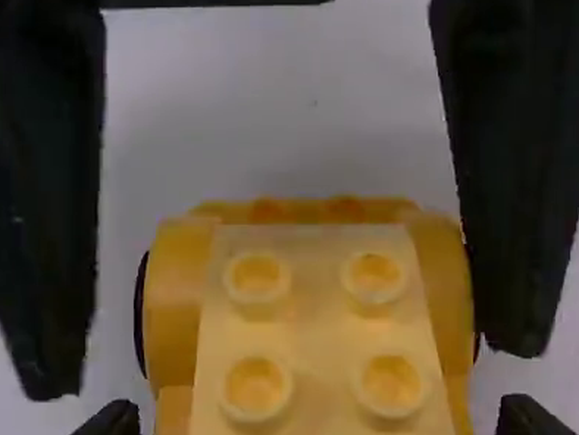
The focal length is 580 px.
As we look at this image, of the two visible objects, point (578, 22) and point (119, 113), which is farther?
point (119, 113)

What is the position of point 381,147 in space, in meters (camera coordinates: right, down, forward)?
(0.026, -0.020, 0.162)

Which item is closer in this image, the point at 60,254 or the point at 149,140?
the point at 60,254

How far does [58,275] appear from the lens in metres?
0.084

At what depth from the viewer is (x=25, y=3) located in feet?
0.263

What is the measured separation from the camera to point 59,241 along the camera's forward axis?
0.280 ft

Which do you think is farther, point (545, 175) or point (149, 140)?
point (149, 140)

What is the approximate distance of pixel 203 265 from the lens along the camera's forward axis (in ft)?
0.309

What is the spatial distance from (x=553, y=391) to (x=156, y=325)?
80 millimetres

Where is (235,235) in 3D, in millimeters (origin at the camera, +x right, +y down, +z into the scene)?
(-8, 3, 92)

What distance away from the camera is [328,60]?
0.190 meters

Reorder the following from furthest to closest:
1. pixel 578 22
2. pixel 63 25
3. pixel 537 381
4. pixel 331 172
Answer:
pixel 331 172 > pixel 537 381 > pixel 63 25 > pixel 578 22

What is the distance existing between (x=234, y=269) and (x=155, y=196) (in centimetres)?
7.7

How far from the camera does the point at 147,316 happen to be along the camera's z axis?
0.092 meters

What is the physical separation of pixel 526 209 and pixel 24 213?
6.6 cm

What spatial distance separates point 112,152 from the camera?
0.166 meters

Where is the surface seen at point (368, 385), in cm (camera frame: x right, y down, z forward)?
(1.0, 2.2, 7.4)

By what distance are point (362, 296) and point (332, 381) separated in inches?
0.49

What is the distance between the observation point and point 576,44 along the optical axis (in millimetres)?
69

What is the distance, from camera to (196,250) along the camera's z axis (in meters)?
0.096

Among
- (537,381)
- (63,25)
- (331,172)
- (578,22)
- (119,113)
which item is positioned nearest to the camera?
(578,22)
